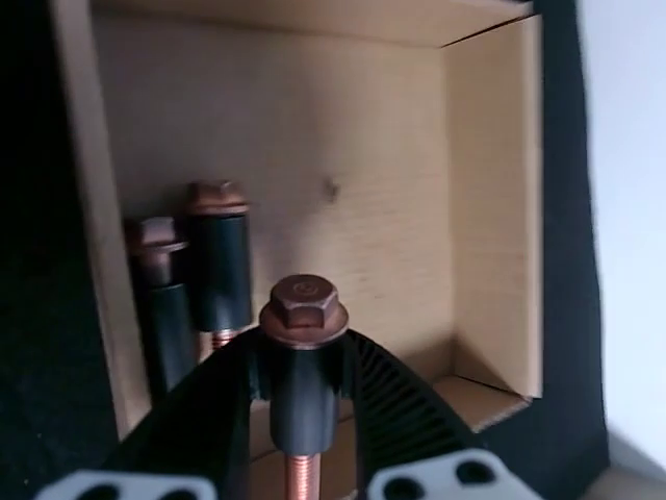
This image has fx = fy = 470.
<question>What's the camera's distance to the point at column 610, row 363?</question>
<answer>Roughly 36.9 centimeters.</answer>
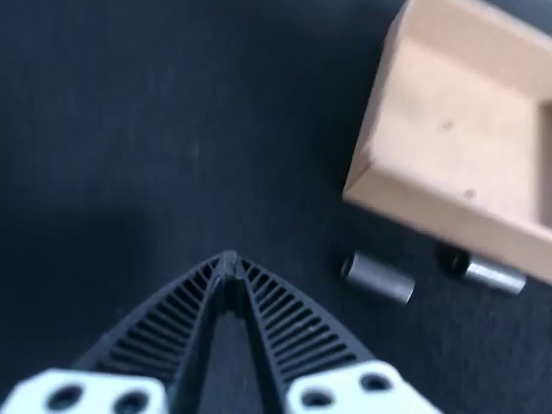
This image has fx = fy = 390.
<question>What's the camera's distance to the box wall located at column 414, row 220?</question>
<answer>Roughly 21.2 centimeters.</answer>
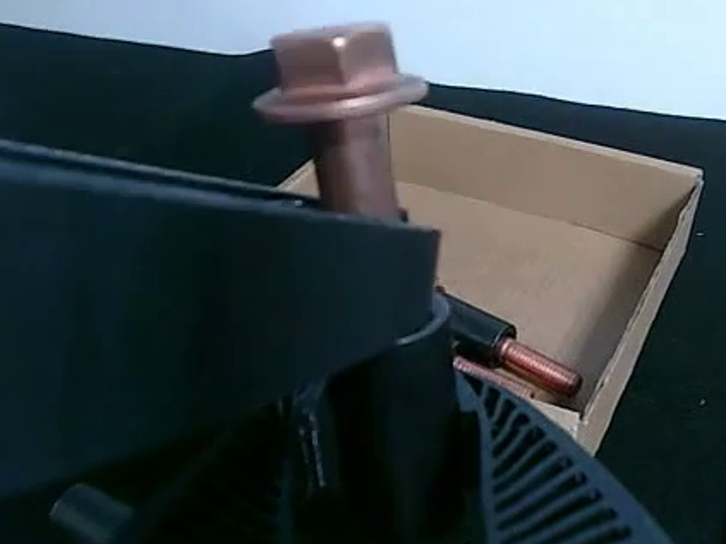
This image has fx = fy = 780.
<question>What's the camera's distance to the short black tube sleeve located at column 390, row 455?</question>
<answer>Roughly 11.3 centimeters.</answer>
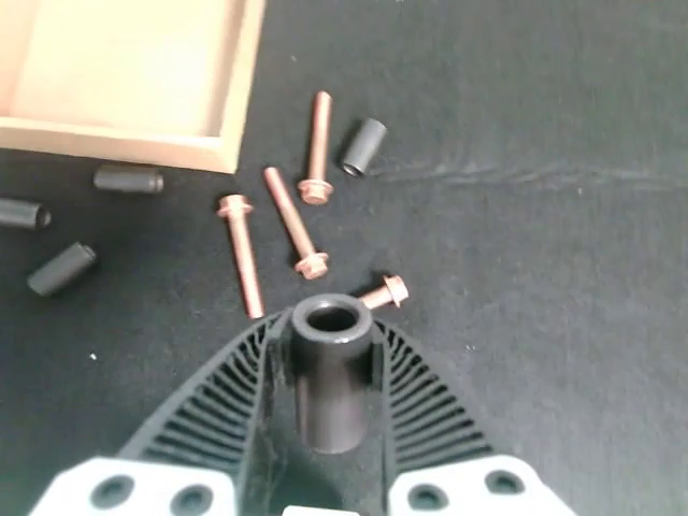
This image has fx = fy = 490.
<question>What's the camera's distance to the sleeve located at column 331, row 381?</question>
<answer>Roughly 12.1 centimeters.</answer>
